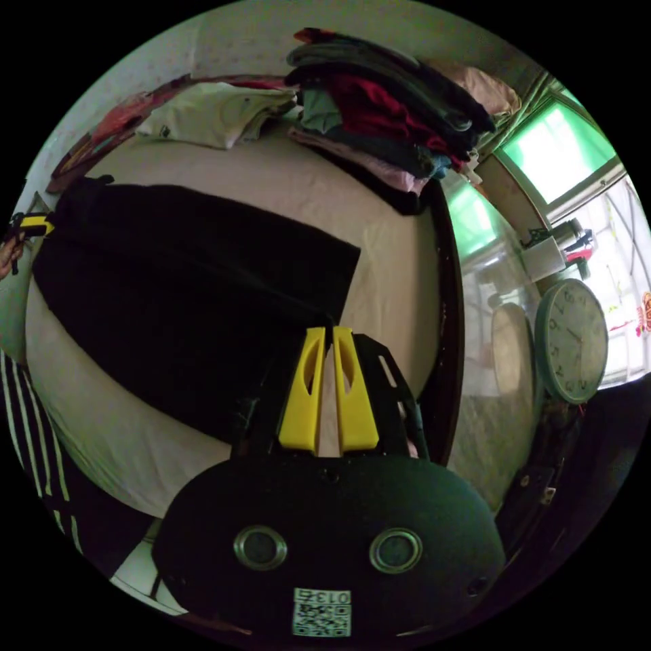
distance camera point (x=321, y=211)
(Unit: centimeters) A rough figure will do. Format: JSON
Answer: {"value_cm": 34}
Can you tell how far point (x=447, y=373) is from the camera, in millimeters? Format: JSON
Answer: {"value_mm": 299}
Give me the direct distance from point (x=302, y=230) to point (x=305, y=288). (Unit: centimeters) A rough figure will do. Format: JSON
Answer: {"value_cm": 11}
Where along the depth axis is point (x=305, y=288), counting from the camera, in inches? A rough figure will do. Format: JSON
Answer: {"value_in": 11}
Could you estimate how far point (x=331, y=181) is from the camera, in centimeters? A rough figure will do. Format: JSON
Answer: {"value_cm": 37}
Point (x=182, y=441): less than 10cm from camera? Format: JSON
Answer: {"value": false}
